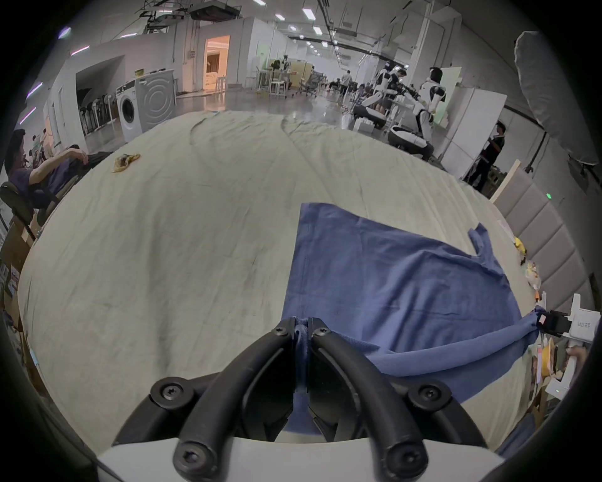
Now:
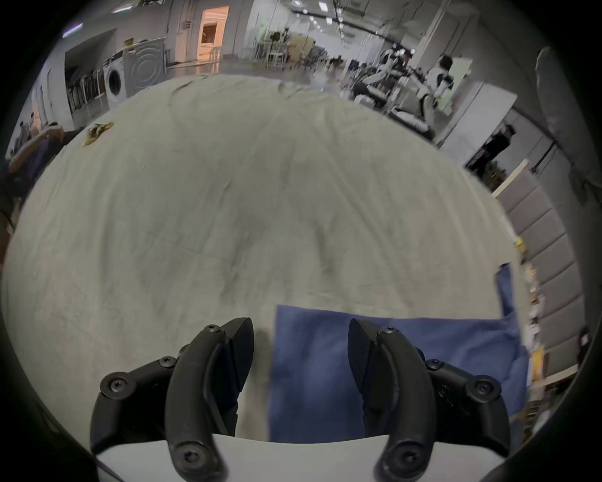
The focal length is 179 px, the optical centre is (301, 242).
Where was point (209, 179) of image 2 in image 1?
[234, 207]
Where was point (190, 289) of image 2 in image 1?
[224, 279]
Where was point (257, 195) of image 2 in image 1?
[269, 218]
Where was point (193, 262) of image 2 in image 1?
[226, 263]
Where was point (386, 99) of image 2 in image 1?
[385, 118]
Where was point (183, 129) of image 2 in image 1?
[207, 165]
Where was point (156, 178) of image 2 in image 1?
[192, 204]
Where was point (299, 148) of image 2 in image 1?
[299, 181]
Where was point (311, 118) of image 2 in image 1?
[310, 153]
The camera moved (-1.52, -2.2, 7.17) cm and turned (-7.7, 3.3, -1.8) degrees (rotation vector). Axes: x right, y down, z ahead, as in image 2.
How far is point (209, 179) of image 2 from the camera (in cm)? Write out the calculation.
Same point in image 1: (234, 207)
Lens distortion: too large to triangulate
Estimated depth ~ 17.7 cm
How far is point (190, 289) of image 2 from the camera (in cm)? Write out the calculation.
Same point in image 1: (224, 279)
Lens distortion: too large to triangulate
Estimated depth ~ 12.0 cm
